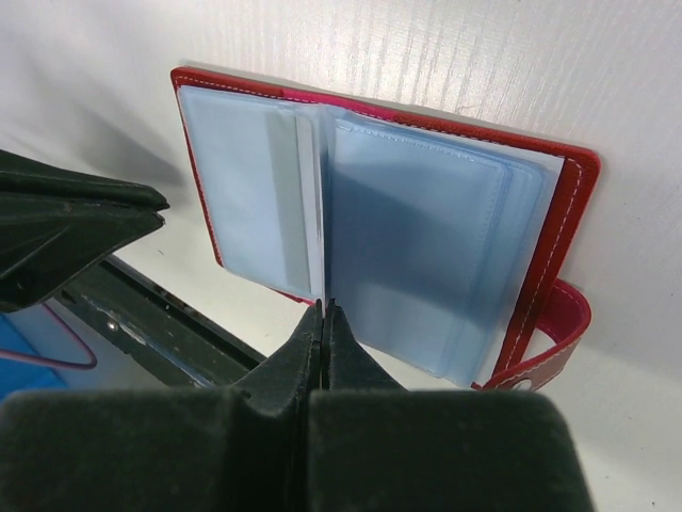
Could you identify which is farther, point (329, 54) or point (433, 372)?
point (433, 372)

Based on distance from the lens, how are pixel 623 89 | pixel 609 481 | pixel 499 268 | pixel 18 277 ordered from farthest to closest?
pixel 18 277, pixel 609 481, pixel 499 268, pixel 623 89

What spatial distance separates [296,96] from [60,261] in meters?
0.14

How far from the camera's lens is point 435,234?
0.13m

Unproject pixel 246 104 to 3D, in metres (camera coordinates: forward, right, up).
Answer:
(0.149, -0.035, 0.055)

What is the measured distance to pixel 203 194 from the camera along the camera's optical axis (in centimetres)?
19.4

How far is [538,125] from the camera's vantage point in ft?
0.36

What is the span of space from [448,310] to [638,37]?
0.304 ft

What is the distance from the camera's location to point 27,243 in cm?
17.9

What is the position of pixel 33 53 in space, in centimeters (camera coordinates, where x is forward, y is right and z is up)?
(22.7, -17.0, 11.2)

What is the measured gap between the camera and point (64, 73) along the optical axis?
0.723 ft

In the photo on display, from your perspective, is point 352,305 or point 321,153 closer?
point 321,153

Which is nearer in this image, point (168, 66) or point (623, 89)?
point (623, 89)

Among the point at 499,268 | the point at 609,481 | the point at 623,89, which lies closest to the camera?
the point at 623,89

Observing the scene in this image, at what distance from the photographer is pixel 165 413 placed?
0.03 meters

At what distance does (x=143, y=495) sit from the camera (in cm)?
2.9

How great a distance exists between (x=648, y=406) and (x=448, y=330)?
6.8 centimetres

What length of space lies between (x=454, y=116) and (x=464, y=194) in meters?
0.02

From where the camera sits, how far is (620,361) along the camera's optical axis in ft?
0.43

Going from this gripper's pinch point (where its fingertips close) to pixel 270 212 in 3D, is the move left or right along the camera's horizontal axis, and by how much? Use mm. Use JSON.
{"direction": "left", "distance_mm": 25}

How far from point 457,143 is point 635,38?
0.04 m

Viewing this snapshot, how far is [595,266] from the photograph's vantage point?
12.1 centimetres

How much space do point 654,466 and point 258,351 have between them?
0.672 feet

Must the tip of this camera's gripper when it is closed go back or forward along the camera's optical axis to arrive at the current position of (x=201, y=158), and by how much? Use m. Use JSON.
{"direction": "forward", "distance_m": 0.028}

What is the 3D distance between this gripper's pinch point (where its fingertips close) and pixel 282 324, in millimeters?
91

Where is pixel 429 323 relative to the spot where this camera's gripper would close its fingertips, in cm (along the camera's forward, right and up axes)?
(0.7, 3.8, -0.5)

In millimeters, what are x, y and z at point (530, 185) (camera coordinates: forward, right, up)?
(110, 49, 19)
